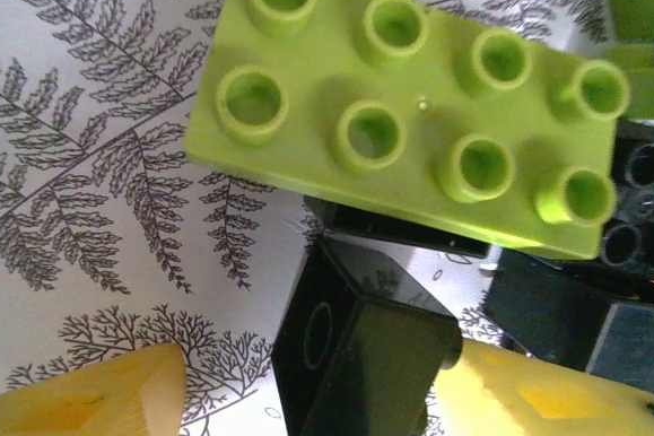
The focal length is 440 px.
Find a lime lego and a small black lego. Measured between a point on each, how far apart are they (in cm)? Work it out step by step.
Lime lego: pixel (410, 121), depth ≈ 6.3 cm
Small black lego: pixel (359, 365), depth ≈ 7.1 cm
Gap across the image ≈ 3.8 cm
Depth gap = 7.1 - 6.3 = 0.8 cm
Total distance = √(gap across the image² + depth gap²) = √(3.8² + 0.8²) = 3.9 cm
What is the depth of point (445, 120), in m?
0.064
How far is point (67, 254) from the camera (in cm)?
8.9
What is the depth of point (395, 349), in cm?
7.2
